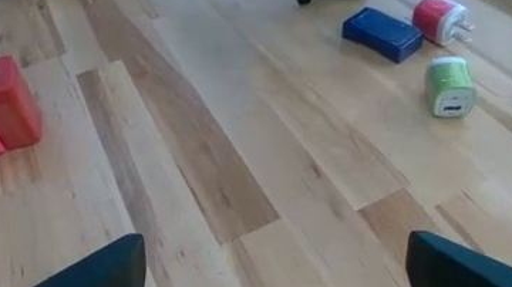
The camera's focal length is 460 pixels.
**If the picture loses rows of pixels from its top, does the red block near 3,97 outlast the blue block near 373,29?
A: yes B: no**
A

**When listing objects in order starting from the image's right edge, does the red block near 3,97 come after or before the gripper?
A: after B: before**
A

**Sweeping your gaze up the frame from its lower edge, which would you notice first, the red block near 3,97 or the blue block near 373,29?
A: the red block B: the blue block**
A

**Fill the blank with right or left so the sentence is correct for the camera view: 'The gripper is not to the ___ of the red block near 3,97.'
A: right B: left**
B

